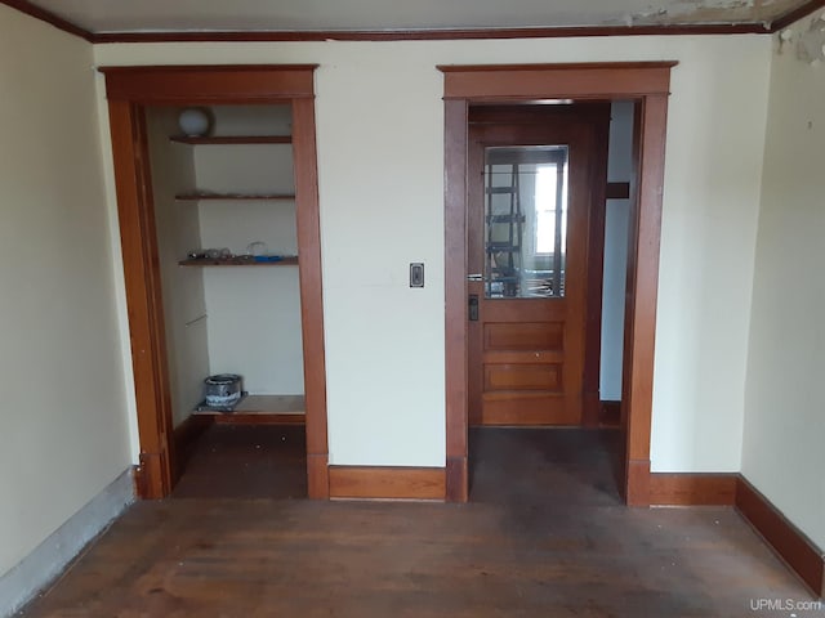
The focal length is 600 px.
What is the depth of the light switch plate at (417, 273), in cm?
275.6
